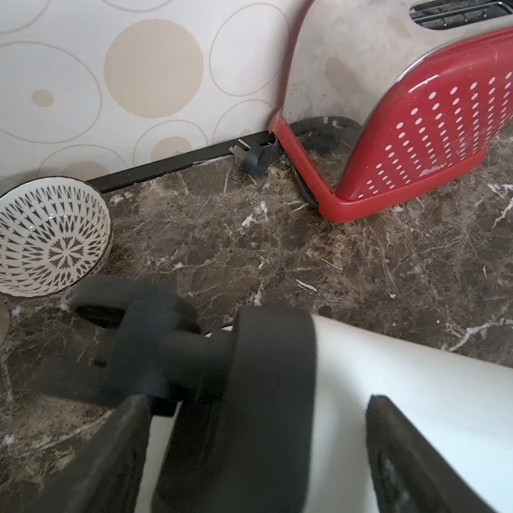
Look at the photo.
Relative to the jaws and in their own frame, the red polka-dot toaster @ (425,51) is 5 inches right, 4 inches up and 9 inches forward.
